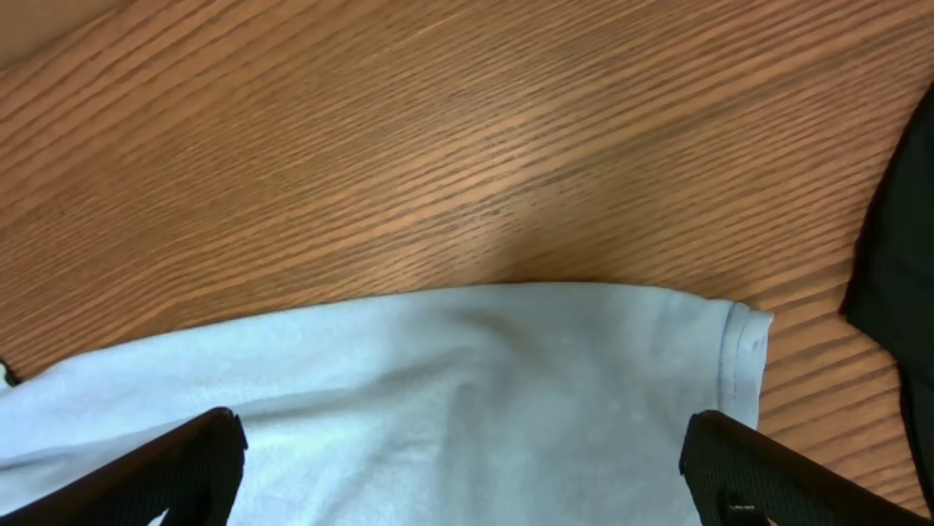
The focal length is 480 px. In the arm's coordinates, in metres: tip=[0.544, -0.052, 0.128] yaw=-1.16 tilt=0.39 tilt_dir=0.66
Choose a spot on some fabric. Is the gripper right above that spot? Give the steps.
Fabric: pixel (475, 403)
Spot straight below the gripper: (491, 320)
Error right in the image ≈ -0.008 m
Error up in the image ≈ -0.040 m
Image right, in the arm's axes = (cos(yaw), sin(yaw)) = (cos(-1.16), sin(-1.16)) = (0.399, -0.917)
Image up, in the arm's axes = (-sin(yaw), cos(yaw)) = (0.917, 0.399)
Move = error right * image right + error up * image up = -0.008 * (0.399, -0.917) + (-0.040) * (0.917, 0.399) = (-0.040, -0.009) m
Target = tip + move = (0.544, -0.052) + (-0.040, -0.009) = (0.504, -0.061) m
Distance to move = sqrt((-0.040)^2 + (-0.009)^2) = 0.041 m
Lined up (within 0.02 m)? 0.041 >= 0.02, so no
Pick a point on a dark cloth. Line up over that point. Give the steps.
Dark cloth: pixel (886, 309)
Spot straight below the gripper: (491, 320)
Error right in the image ≈ 0.164 m
Error up in the image ≈ 0.010 m
Image right, in the arm's axes = (cos(yaw), sin(yaw)) = (cos(-1.16), sin(-1.16)) = (0.399, -0.917)
Image up, in the arm's axes = (-sin(yaw), cos(yaw)) = (0.917, 0.399)
Move = error right * image right + error up * image up = 0.164 * (0.399, -0.917) + 0.010 * (0.917, 0.399) = (0.075, -0.146) m
Target = tip + move = (0.544, -0.052) + (0.075, -0.146) = (0.619, -0.198) m
Distance to move = sqrt(0.075^2 + (-0.146)^2) = 0.164 m
Already lined up (within 0.02 m)? 0.164 >= 0.02, so no
